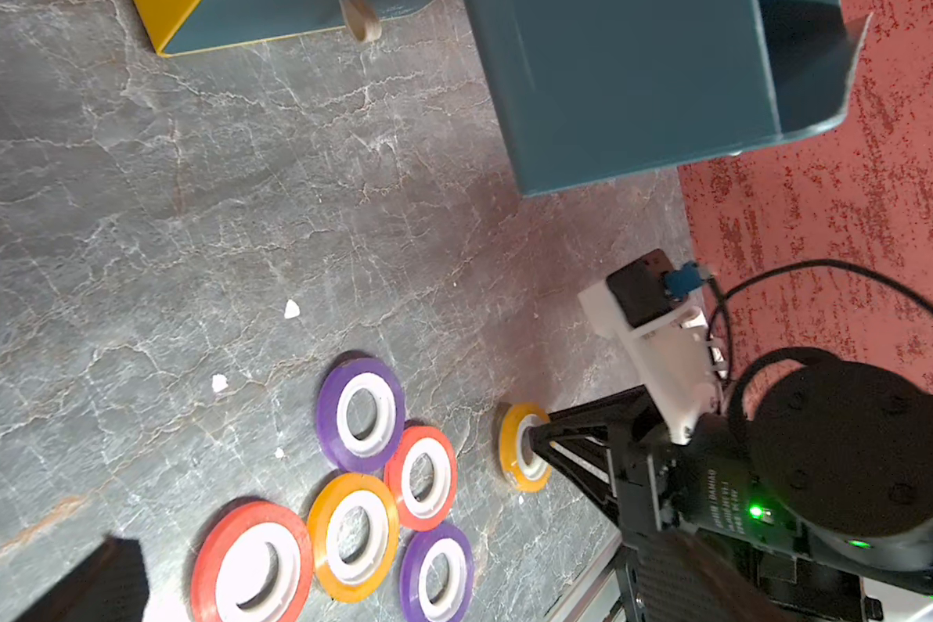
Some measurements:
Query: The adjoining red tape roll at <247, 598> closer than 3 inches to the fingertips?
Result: No
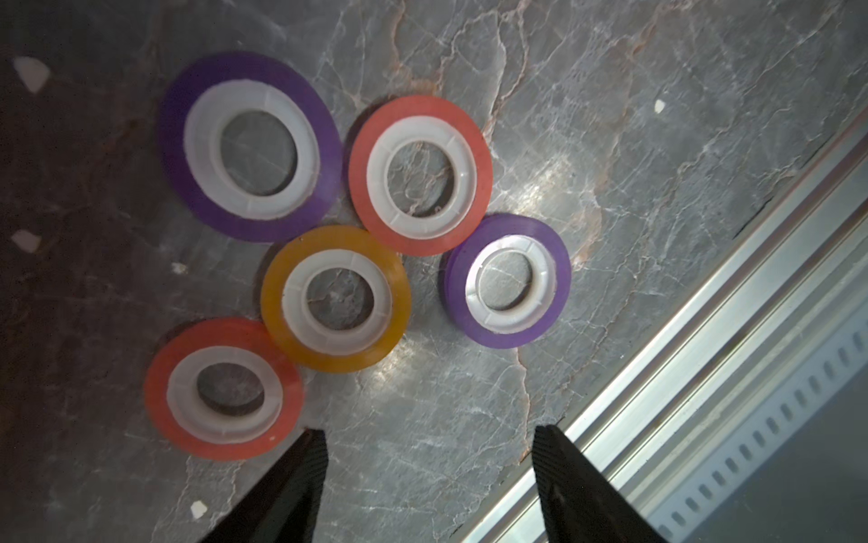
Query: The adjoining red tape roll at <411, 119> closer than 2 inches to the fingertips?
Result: No
